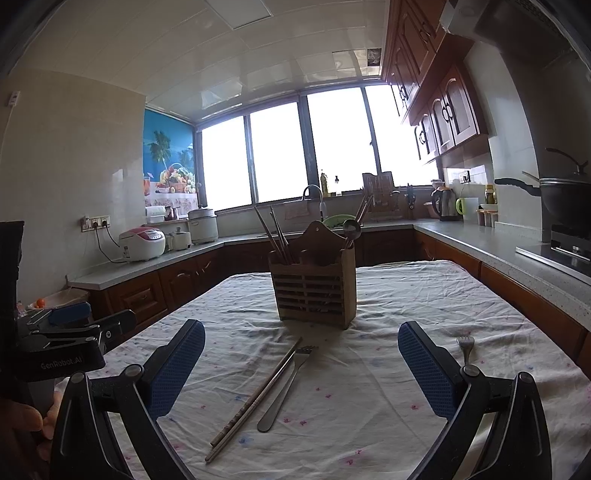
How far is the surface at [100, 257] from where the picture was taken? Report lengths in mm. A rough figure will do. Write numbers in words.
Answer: One thousand one hundred seventy-one millimetres.
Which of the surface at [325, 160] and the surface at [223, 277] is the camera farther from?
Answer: The surface at [325, 160].
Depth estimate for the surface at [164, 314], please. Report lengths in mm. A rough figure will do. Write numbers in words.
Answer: One thousand one hundred twenty-two millimetres.
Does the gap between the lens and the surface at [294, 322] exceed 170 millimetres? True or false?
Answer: True.
